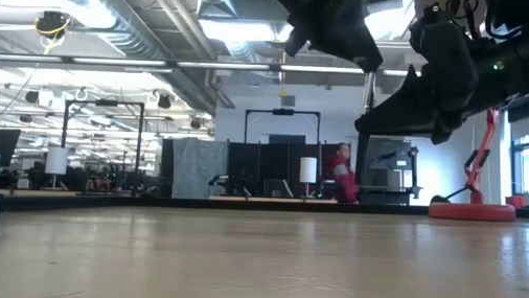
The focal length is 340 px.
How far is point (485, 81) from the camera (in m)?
0.304
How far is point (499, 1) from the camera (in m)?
0.310
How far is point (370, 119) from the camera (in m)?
0.344
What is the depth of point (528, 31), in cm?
30.4
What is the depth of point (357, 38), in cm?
35.0
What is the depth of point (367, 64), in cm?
37.3
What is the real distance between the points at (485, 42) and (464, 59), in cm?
8.5
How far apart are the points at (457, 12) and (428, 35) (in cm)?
7.3
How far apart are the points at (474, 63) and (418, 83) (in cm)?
5.4
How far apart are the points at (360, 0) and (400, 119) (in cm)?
12.7
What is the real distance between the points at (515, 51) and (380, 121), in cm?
13.1
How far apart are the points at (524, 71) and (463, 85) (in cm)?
9.6
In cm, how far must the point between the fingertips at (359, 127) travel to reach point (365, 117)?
1.6
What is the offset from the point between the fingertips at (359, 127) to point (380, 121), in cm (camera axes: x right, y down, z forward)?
1.8, -0.3, -2.1
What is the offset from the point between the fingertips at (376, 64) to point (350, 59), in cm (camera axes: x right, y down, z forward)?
-2.9, -0.5, -0.1
